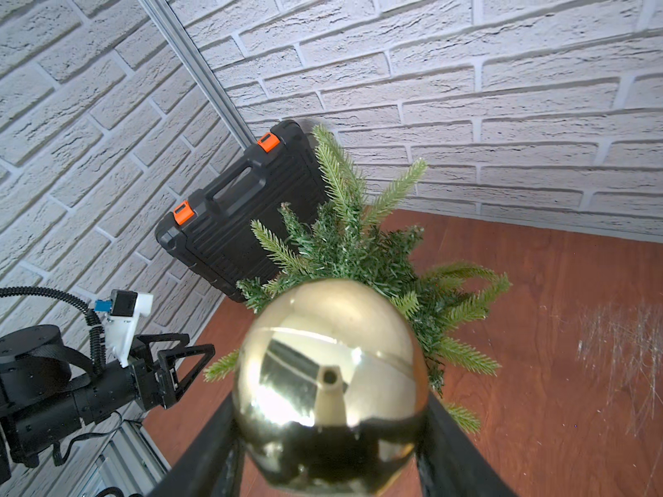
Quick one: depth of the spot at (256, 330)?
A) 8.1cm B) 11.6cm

A

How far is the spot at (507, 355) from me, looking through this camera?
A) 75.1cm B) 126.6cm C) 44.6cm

C

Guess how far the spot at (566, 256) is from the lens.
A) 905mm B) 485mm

B

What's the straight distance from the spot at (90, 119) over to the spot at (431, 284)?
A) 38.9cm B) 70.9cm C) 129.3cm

B

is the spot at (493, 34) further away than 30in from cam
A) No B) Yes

A

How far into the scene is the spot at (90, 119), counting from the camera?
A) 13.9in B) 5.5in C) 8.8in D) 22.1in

D

